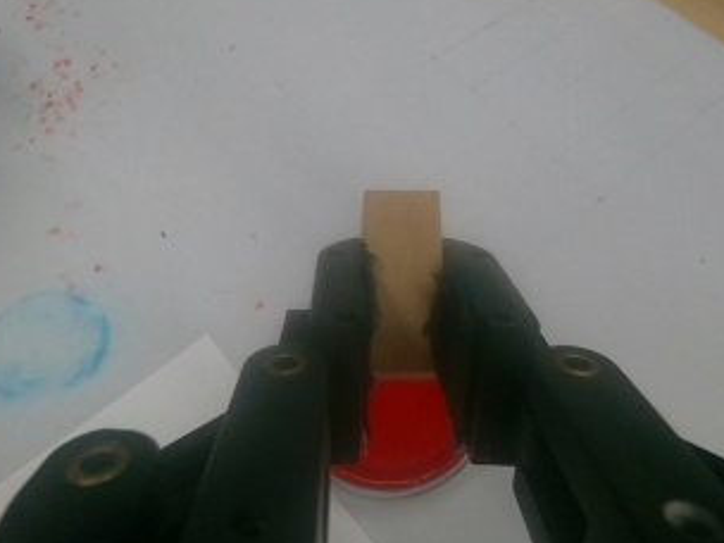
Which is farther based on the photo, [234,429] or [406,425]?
[406,425]

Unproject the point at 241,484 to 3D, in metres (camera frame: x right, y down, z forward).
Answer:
(-0.013, 0.022, 0.054)

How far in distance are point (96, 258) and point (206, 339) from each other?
63mm

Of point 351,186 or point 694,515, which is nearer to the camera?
point 694,515

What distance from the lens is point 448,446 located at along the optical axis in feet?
0.596

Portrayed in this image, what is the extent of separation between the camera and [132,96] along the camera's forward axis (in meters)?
0.264

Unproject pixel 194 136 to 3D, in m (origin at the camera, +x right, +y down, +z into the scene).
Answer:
(-0.083, -0.067, 0.255)

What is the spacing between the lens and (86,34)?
282mm

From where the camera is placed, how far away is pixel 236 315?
21.5 cm

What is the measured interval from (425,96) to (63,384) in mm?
217

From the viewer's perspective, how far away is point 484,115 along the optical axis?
10.72 inches

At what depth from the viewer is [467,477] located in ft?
0.627

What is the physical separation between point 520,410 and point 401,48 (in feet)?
0.850

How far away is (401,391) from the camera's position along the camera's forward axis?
19.0 cm

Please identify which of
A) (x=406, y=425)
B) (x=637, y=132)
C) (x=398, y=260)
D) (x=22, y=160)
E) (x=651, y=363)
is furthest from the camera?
(x=637, y=132)

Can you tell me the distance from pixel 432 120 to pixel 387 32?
0.069 m

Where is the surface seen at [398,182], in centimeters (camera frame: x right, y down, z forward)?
(1.8, -4.3, 25.0)

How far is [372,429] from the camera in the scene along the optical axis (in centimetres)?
18.3

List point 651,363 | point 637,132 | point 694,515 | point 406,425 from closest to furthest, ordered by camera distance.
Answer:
1. point 694,515
2. point 406,425
3. point 651,363
4. point 637,132

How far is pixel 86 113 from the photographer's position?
0.847 ft

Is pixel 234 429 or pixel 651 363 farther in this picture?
pixel 651 363

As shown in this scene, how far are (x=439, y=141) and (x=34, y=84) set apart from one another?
8.32 inches

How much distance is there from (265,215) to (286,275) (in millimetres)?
32
